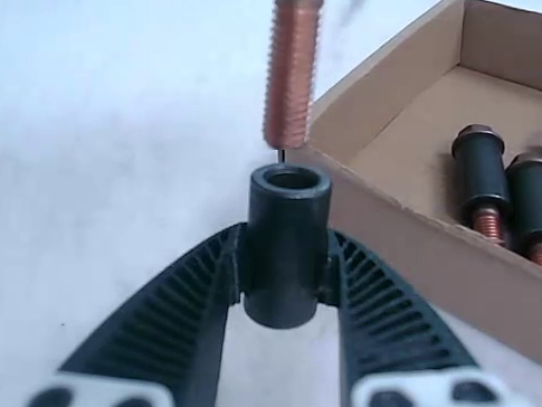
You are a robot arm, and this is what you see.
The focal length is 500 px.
[request] How wide should I open the fingers to get around the sleeve seen at column 289, row 276? Give it in millimetres. Answer in JSON.
[reply] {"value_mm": 21}
[request] how long is the sleeve seen at column 289, row 276
Give it in millimetres. Answer in JSON.
[reply] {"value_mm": 41}
[request] What's the depth to the sleeve seen at column 289, row 276? Give it in millimetres. Answer in JSON.
[reply] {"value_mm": 121}
